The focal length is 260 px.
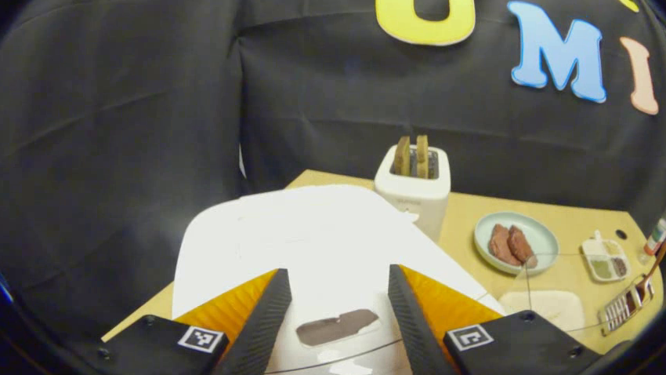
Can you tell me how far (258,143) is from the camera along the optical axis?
0.957 metres

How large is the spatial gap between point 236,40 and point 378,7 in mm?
545

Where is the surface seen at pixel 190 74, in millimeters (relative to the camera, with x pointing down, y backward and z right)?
(-413, -654, -479)

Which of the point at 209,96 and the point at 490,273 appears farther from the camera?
the point at 209,96

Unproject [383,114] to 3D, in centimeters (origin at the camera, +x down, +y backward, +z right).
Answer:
(-25.3, -73.3, 15.7)

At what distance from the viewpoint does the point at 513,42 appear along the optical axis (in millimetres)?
468

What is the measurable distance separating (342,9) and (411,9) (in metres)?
0.227

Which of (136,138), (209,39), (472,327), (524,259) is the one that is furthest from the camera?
(209,39)

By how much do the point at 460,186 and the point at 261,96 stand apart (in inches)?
31.17

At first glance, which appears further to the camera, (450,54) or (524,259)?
(450,54)

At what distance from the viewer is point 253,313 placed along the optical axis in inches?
3.95

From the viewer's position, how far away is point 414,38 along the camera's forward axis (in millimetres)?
593

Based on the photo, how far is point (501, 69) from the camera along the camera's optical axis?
1.729 ft

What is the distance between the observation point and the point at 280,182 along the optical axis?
3.297ft

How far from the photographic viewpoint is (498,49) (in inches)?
19.72

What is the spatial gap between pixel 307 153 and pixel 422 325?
84.1cm

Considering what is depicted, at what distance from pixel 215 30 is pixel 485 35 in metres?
0.904

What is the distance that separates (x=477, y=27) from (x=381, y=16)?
0.301 m

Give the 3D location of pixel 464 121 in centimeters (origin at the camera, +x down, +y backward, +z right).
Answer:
(-21.3, -64.9, 39.2)

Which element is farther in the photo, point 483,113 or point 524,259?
point 483,113

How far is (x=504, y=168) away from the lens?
0.651 meters

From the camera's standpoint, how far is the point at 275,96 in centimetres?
82.9

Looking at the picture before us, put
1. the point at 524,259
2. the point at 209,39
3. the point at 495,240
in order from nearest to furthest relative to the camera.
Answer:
the point at 524,259 < the point at 495,240 < the point at 209,39
